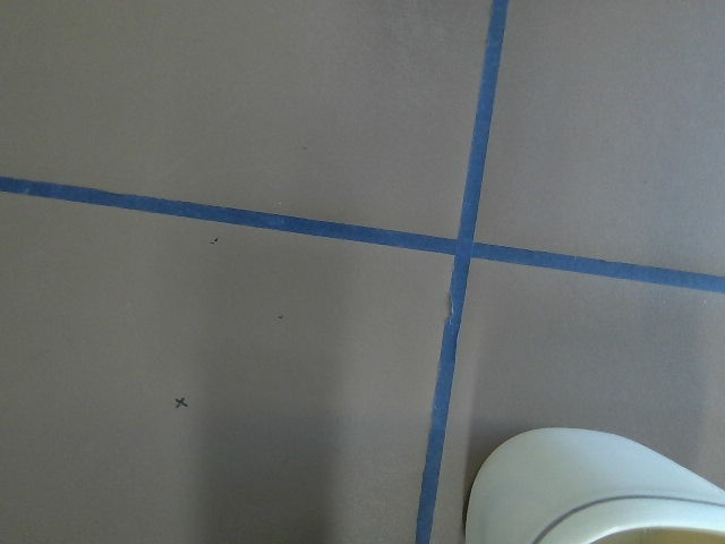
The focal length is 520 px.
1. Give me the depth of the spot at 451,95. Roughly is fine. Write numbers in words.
thirty-three centimetres
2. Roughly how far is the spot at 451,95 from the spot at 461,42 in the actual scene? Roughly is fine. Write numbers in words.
three centimetres
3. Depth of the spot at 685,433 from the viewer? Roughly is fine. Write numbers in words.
thirty-three centimetres
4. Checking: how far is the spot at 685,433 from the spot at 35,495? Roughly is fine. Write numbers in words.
forty-two centimetres
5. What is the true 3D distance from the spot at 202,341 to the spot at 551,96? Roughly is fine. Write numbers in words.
twenty-seven centimetres
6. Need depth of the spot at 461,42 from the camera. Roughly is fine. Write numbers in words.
thirty-three centimetres
